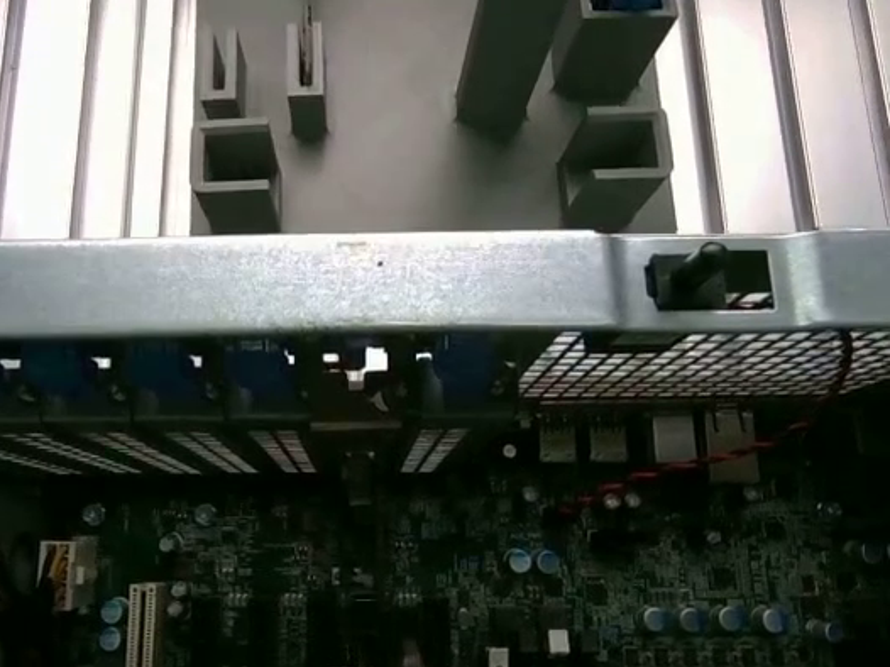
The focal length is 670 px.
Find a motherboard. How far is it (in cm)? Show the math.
Pixel: (681, 596)
Edges: (89, 606), (842, 624)
Size in the image = √((842 - 89)² + (624 - 606)²) = 753 px
True size ≈ 26.5 cm
Depth = focal length · true size / size in the image = 670 · 26.5 / 753 = 23.6 cm
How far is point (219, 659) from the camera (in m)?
0.24
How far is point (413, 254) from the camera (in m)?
0.11
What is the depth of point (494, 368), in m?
0.14
